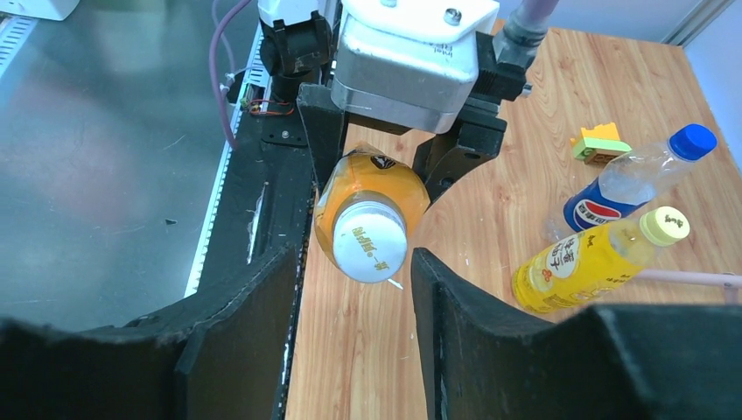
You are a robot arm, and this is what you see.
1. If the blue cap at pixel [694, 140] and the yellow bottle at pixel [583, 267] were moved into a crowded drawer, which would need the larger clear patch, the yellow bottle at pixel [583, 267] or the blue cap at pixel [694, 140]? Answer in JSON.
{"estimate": "the yellow bottle"}
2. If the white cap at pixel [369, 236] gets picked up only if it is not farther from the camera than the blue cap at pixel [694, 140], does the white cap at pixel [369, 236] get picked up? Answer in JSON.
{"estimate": "yes"}
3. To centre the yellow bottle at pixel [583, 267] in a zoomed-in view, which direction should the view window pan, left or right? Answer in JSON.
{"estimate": "right"}
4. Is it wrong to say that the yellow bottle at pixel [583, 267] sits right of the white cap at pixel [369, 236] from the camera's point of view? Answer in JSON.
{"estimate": "no"}
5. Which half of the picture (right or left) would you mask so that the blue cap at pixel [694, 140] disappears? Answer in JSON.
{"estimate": "right"}
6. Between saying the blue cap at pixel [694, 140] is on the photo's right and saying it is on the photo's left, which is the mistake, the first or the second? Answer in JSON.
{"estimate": "the second"}
